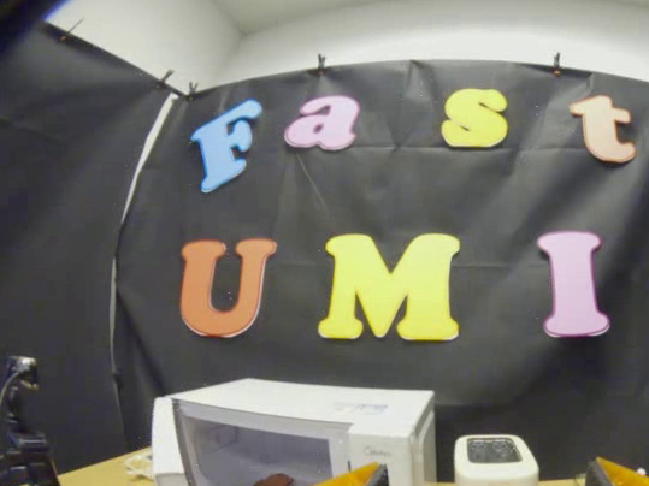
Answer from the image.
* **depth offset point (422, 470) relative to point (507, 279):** -0.405 m
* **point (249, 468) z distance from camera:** 0.643 m
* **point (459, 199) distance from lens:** 0.980 m
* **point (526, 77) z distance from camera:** 1.060 m
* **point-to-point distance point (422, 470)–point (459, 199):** 0.769 m
